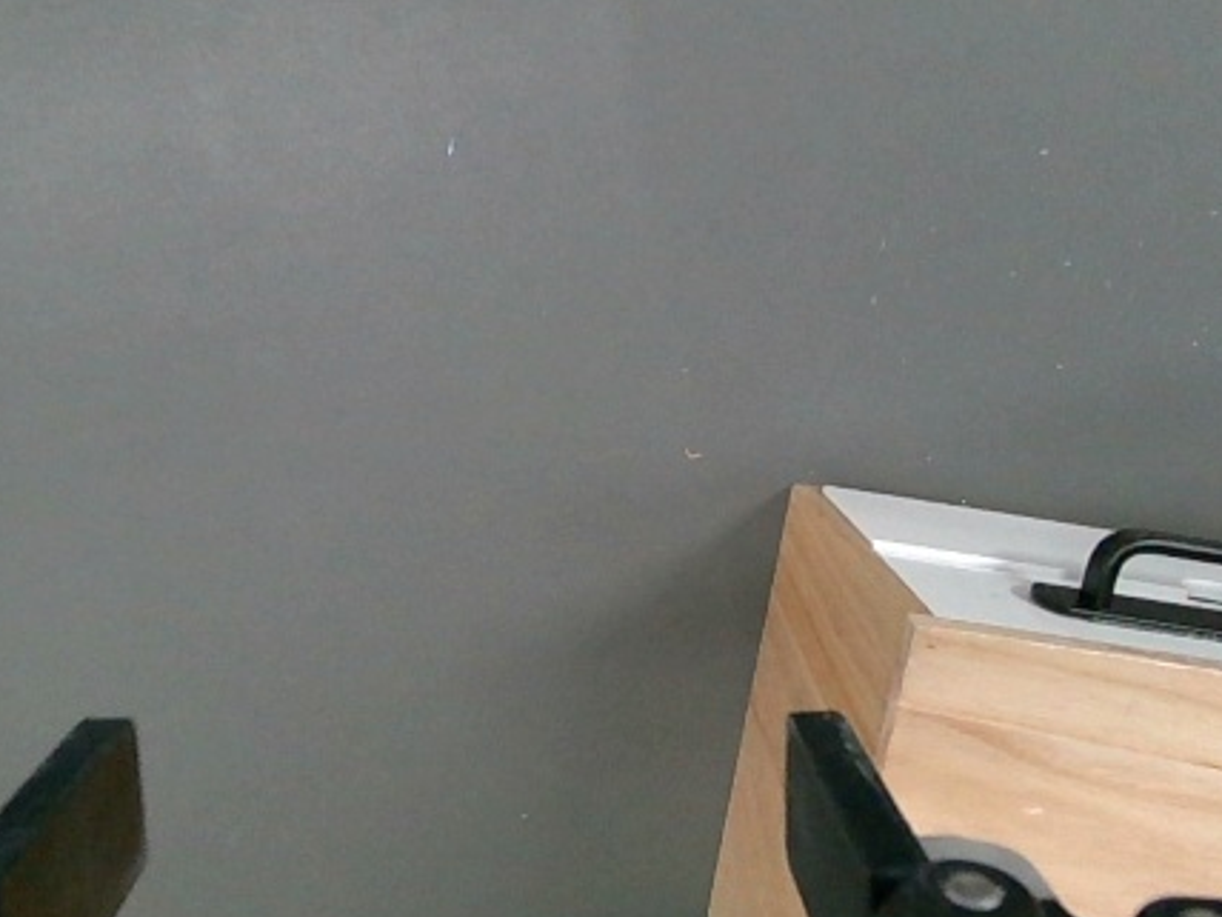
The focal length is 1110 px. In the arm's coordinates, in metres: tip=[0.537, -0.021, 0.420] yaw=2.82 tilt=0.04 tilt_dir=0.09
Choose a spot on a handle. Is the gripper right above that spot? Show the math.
Handle: pixel (1120, 544)
Where the gripper would land: (545, 403)
Gap right in the image: about 0.235 m
Gap up in the image: about -0.040 m
Image right, in the arm's axes = (cos(yaw), sin(yaw)) = (cos(2.82), sin(2.82)) = (-0.949, 0.316)
Image up, in the arm's axes = (-sin(yaw), cos(yaw)) = (-0.316, -0.949)
Move = gap right * image right + gap up * image up = 0.235 * (-0.949, 0.316) + (-0.040) * (-0.316, -0.949) = (-0.210, 0.112) m
New position = tip + move = (0.537, -0.021) + (-0.210, 0.112) = (0.327, 0.091) m
Length of the move = sqrt((-0.210)^2 + 0.112^2) = 0.238 m
Lined up (within 0.02 m)? 0.238 >= 0.02, so no
